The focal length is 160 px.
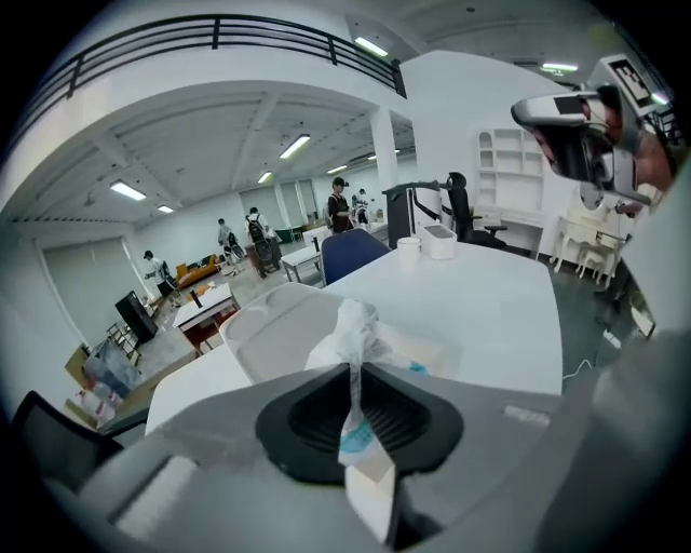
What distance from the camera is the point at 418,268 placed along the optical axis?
0.54 metres

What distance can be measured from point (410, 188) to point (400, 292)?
180.0 cm

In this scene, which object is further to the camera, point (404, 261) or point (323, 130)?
point (323, 130)

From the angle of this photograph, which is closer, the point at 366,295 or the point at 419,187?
the point at 366,295

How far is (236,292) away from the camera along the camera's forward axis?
3.02m

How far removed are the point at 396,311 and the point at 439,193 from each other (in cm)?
201.0

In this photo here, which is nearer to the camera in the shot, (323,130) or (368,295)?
(368,295)

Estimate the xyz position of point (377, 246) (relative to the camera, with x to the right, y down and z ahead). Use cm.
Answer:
(16.1, -19.2, 90.2)

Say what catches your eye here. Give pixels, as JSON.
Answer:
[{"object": "crumpled wrapper", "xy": [351, 331]}, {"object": "lid", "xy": [270, 323]}]

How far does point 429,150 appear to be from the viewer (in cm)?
222.4

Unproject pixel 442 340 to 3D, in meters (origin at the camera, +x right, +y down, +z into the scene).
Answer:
(0.183, 0.118, 0.284)

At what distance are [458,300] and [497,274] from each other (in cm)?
21.5

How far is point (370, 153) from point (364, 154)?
20.4cm

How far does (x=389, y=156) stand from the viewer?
2.04 meters

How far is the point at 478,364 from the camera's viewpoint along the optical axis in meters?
0.22

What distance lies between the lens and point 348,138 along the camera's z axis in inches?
121.38

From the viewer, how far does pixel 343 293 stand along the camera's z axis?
1.643 feet

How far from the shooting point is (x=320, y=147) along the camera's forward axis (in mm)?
3330
